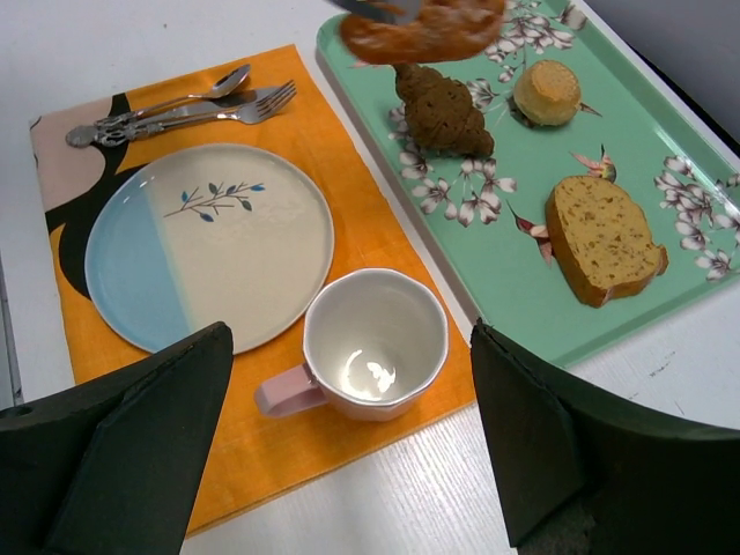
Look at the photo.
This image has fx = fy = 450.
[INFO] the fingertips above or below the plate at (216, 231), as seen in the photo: below
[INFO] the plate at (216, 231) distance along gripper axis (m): 0.21
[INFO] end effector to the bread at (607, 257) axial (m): 0.18
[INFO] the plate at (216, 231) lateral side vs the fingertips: left
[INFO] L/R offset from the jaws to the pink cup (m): right: 0.01
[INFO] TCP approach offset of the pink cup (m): 0.10
